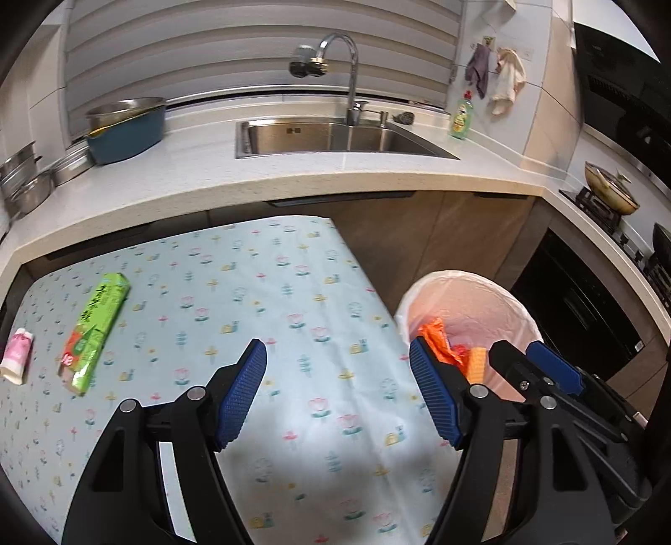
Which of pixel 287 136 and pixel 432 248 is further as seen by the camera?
pixel 287 136

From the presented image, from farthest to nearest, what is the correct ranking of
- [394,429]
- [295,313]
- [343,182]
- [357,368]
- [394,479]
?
[343,182] → [295,313] → [357,368] → [394,429] → [394,479]

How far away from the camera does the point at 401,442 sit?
183 mm

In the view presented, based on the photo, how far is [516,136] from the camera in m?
0.70

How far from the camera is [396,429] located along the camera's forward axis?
0.628 ft

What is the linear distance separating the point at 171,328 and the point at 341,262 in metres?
0.23

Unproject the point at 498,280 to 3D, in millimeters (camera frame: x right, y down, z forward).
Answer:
(707, 36, 973)

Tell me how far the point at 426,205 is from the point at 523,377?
1.669 ft

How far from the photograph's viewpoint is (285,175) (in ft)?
1.28

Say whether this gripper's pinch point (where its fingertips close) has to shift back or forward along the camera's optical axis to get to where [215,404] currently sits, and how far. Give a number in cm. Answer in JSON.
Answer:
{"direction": "back", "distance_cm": 6.0}

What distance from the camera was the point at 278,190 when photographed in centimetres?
39.8

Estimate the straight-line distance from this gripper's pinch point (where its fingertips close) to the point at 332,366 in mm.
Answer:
118

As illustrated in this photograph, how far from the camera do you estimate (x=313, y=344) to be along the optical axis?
251 millimetres

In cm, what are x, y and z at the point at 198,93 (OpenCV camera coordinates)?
(-48.5, -62.9, 65.0)

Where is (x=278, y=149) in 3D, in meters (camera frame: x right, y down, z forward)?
(-0.195, -0.415, 0.787)

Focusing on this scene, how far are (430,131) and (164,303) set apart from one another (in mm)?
1034

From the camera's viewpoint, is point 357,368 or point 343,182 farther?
point 343,182

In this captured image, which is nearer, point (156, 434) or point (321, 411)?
point (156, 434)

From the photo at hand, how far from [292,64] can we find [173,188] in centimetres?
47.0

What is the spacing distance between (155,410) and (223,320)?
202 millimetres

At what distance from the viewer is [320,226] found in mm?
405

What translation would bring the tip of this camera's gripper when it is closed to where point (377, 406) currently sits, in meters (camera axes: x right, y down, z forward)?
(0.037, 0.086, 0.077)

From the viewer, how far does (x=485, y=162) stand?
66.7 centimetres

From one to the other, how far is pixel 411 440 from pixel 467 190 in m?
0.56

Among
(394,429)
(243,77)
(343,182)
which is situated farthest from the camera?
(243,77)

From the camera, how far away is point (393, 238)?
1.954 feet

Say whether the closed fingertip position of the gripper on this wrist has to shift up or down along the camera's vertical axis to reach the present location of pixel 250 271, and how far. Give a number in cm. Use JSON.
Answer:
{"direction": "up", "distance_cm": 3.6}
